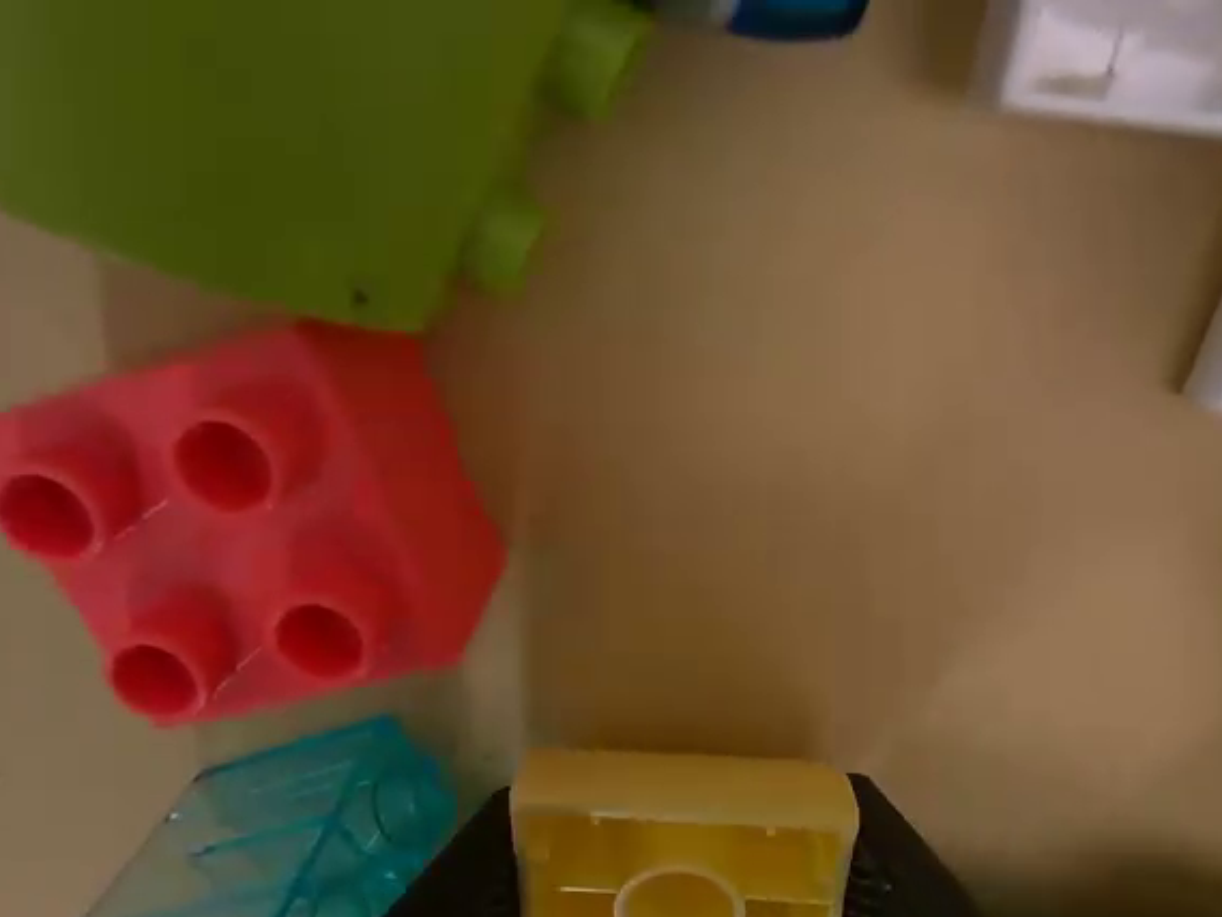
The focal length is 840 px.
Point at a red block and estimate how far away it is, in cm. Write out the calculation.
Pixel: (267, 516)
Opposite edges: (195, 356), (294, 701)
Size in pixels = sqrt((294 - 195)**2 + (701 - 356)**2) = 359 px
Actual size ~ 3.1 cm
Distance from the camera = focal length * actual size / size in pixels = 840 * 3.1 / 359 = 7.3 cm
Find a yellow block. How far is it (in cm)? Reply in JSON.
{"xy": [681, 911], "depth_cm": 8.5}
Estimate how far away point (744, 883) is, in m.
0.082
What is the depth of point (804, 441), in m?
0.086
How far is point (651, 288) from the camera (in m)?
0.080
